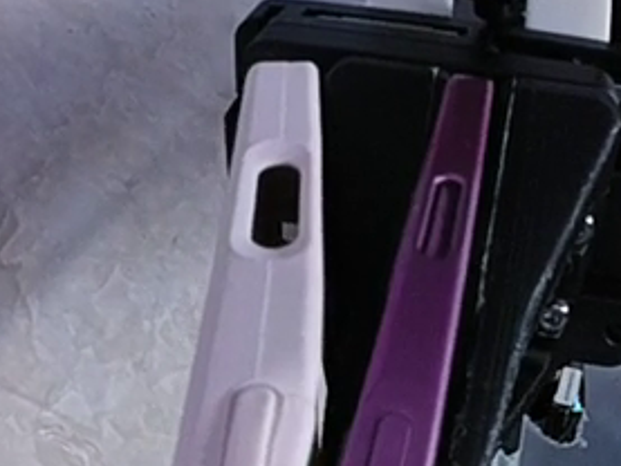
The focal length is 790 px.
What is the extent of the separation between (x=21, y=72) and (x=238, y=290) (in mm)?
326

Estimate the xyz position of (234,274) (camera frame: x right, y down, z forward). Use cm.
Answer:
(-0.8, 0.4, 7.9)

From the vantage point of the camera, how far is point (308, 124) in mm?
110

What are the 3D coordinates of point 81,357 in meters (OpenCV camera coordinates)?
(-0.090, 0.049, 0.302)

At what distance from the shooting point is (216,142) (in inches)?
17.61

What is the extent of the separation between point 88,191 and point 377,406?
30.8 cm

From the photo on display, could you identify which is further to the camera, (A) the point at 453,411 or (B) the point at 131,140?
(B) the point at 131,140

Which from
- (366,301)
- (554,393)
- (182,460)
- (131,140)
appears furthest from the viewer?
(554,393)

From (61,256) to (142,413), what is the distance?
74 millimetres

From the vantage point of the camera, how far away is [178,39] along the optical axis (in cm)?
47.9

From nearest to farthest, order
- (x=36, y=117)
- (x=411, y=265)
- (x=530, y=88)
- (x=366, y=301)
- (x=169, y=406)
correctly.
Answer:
(x=411, y=265)
(x=366, y=301)
(x=530, y=88)
(x=169, y=406)
(x=36, y=117)

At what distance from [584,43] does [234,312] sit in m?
0.109

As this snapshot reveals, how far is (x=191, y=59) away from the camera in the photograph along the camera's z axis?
0.478 m

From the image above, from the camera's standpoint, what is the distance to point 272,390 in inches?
2.57

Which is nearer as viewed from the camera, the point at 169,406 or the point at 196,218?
the point at 169,406

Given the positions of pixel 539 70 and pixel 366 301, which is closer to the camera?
pixel 366 301

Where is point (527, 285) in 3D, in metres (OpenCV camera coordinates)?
(0.031, 0.008, 0.112)

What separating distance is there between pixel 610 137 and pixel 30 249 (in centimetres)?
25.0

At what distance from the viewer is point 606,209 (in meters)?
0.153

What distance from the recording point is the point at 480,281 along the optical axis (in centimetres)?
11.1

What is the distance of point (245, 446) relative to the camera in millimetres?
60

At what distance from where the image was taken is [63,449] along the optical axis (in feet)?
0.897
